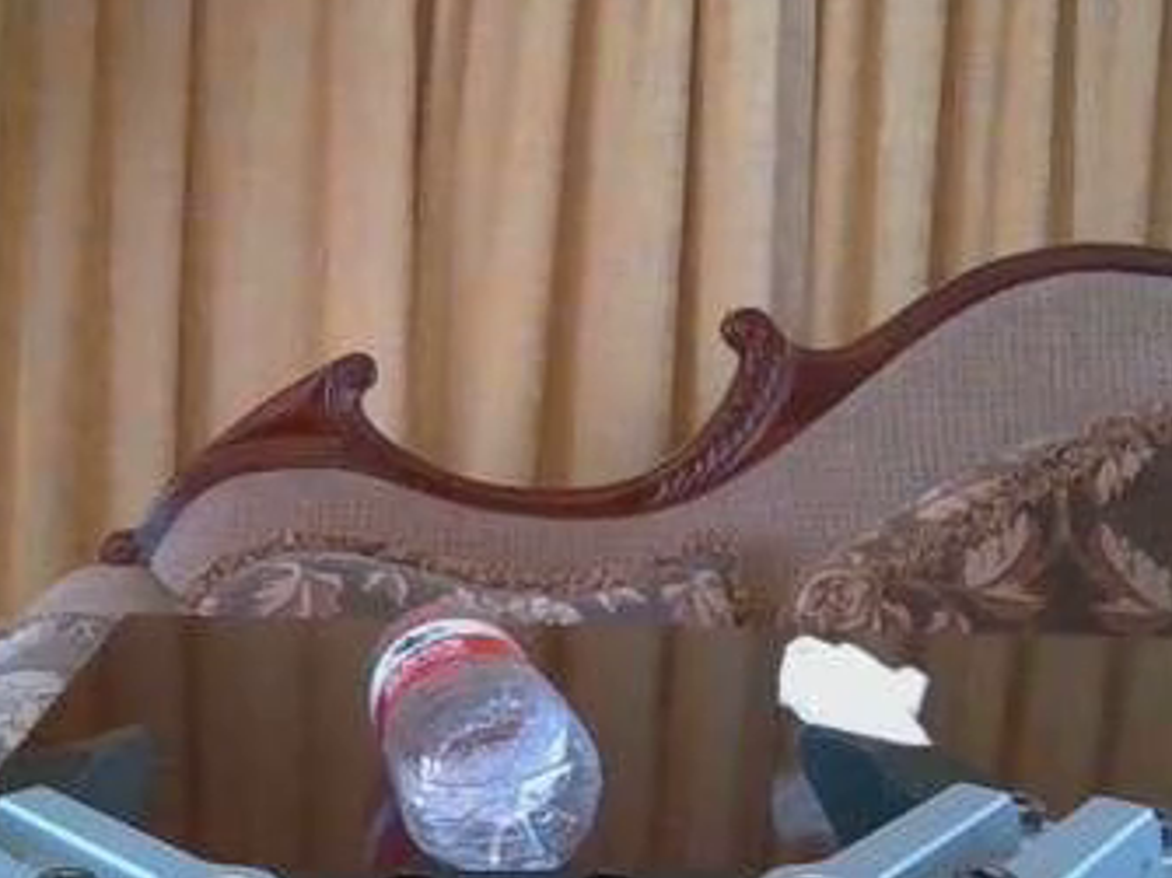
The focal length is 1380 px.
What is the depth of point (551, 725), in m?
0.437
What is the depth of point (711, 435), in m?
1.962
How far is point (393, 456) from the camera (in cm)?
193.9
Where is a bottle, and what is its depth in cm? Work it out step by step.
Pixel: (488, 750)
Edge pixels: (386, 768), (582, 717)
Size in the image = √((582 - 386)² + (768 - 717)²) = 203 px
Physical size ≈ 6.5 cm
Depth = focal length · physical size / size in the image = 1380 · 6.5 / 203 = 44.2 cm
